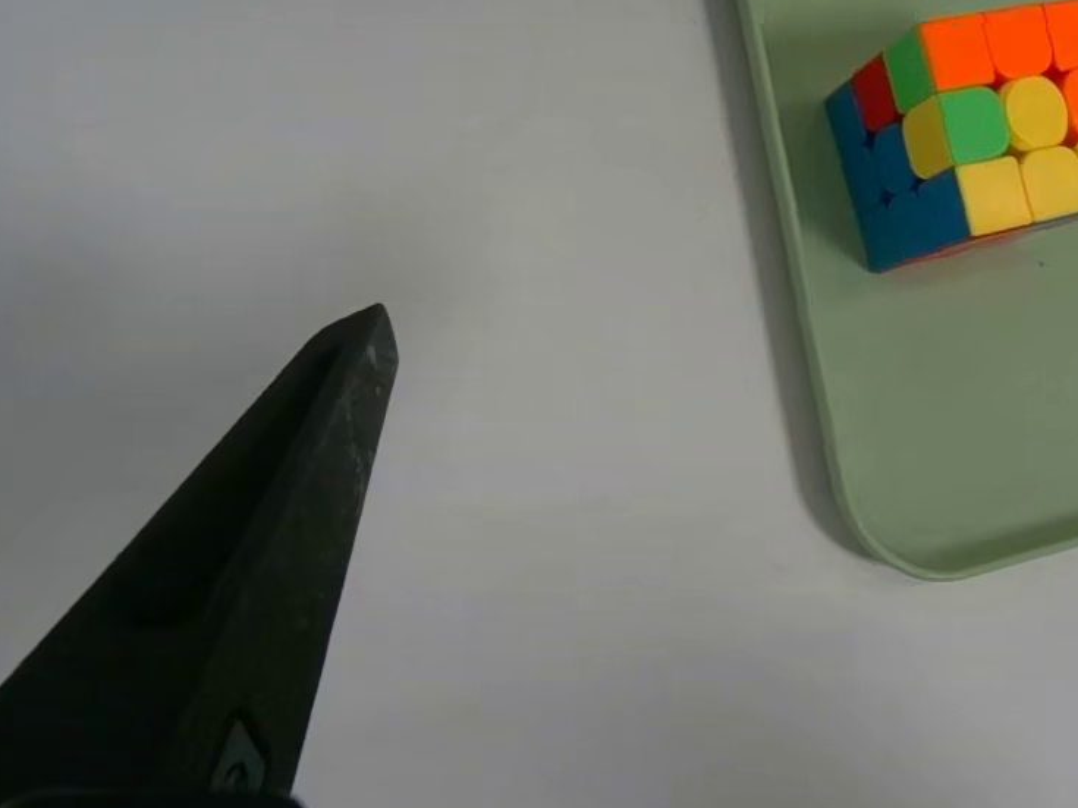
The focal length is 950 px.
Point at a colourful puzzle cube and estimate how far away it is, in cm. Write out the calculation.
Position in the image: (980, 116)
Opposite edges: (951, 18), (1009, 230)
Size in pixels = √((1009 - 951)² + (230 - 18)²) = 220 px
Real size ≈ 5.5 cm
Depth = focal length × real size / size in pixels = 950 × 5.5 / 220 = 23.8 cm
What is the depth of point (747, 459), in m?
0.28
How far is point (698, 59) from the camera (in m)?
0.28
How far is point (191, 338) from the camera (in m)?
0.24
